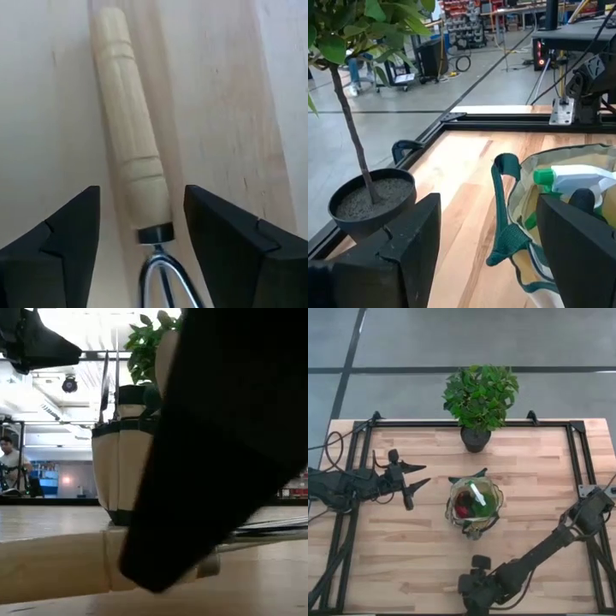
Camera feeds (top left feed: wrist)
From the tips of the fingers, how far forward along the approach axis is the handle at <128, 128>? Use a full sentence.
To be level with the handle at <128, 128>, the gripper must still advance 0.020 meters.

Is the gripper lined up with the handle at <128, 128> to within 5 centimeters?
Yes.

